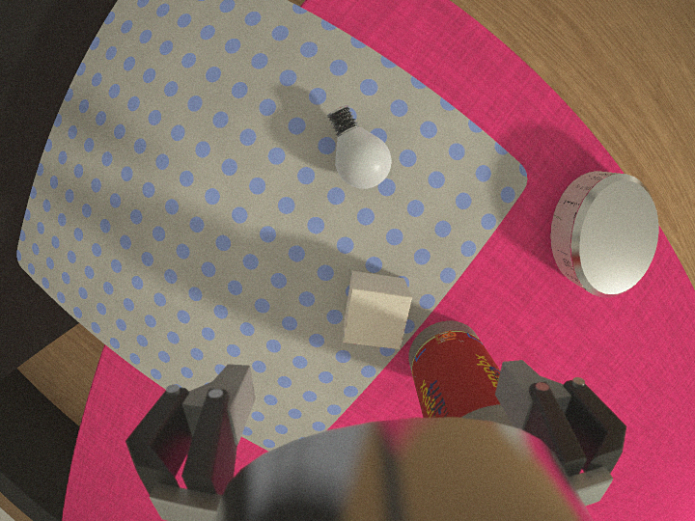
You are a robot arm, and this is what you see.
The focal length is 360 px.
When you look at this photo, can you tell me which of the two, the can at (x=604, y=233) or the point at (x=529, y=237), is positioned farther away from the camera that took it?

point at (x=529, y=237)

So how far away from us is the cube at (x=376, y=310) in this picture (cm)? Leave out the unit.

19.7

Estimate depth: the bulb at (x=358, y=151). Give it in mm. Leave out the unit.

178

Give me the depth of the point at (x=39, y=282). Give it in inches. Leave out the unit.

9.2

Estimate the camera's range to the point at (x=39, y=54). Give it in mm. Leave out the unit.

291

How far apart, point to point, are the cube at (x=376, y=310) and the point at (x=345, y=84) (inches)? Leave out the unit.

5.3

